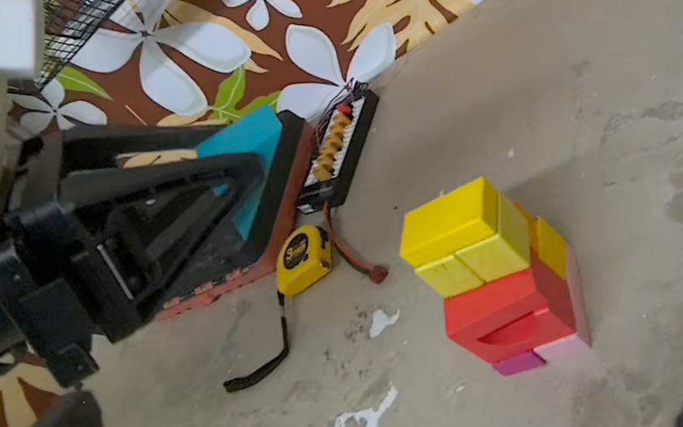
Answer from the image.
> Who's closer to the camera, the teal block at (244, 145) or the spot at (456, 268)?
The teal block at (244, 145).
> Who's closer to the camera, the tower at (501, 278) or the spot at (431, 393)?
The tower at (501, 278).
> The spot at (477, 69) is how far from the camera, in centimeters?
Approximately 55.0 centimeters.
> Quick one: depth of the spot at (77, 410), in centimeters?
Approximately 10.1 centimeters.
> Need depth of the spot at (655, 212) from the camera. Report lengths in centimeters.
Approximately 34.2 centimeters.
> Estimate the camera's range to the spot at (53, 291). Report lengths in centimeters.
Approximately 23.1 centimeters.
